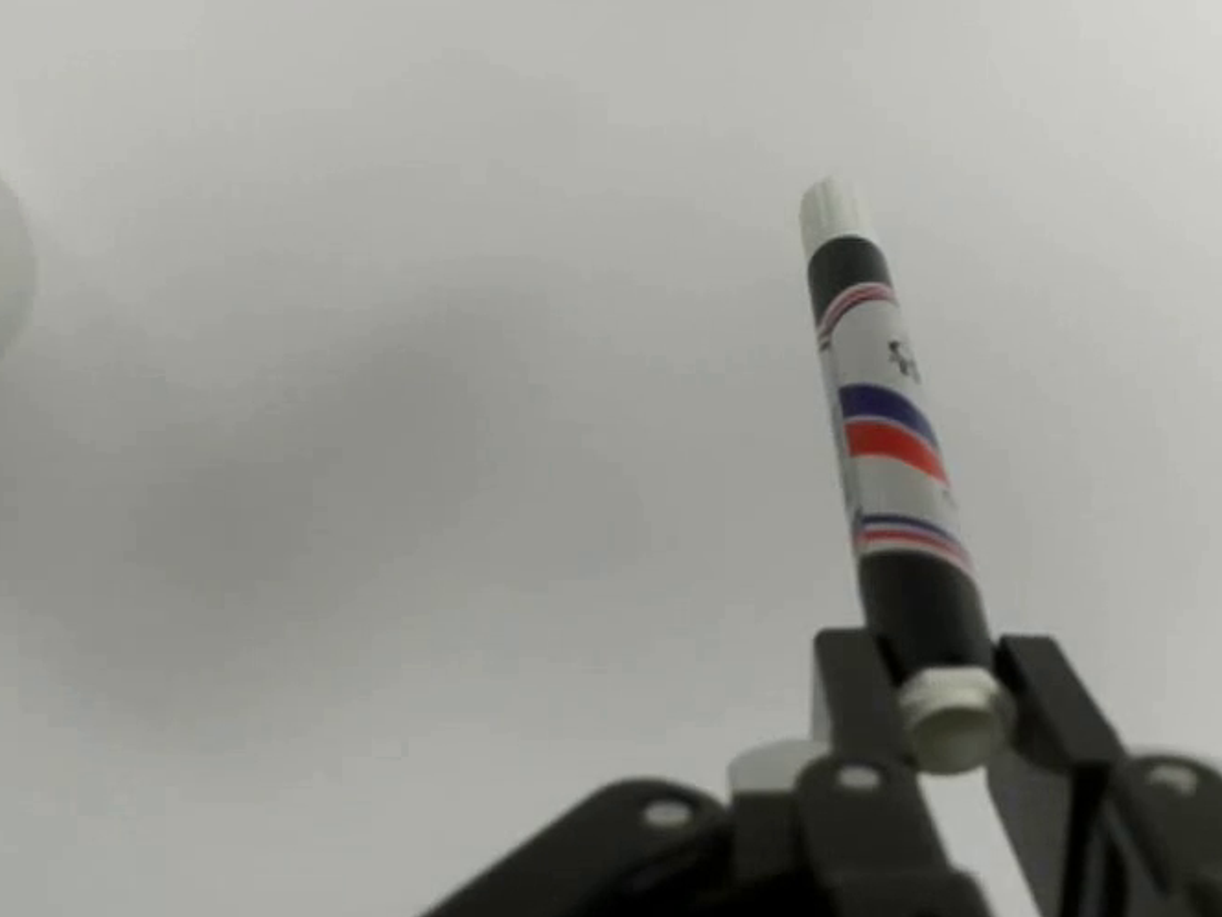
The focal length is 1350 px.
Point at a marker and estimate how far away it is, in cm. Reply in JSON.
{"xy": [921, 599], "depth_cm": 17.0}
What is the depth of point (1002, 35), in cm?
33.6
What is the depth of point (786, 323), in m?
0.362
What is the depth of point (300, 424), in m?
0.370
